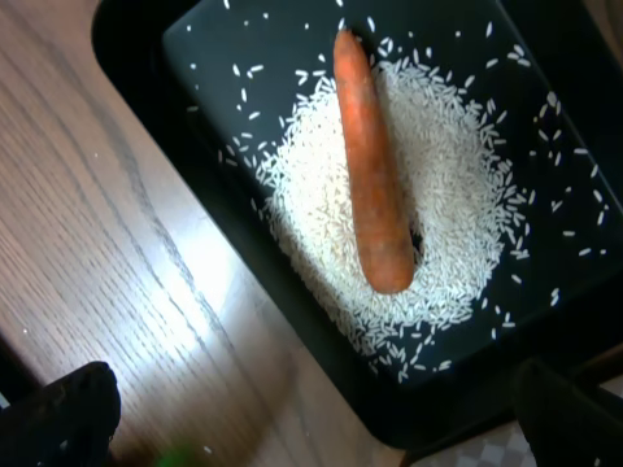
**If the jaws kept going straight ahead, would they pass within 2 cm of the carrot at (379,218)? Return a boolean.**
False

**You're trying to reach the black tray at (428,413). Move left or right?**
Right.

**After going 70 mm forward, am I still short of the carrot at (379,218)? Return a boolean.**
True

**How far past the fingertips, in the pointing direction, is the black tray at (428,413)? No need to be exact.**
Approximately 10 cm.

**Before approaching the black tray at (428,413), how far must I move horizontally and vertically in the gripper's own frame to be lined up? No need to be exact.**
Right: 7 cm / down: 12 cm.

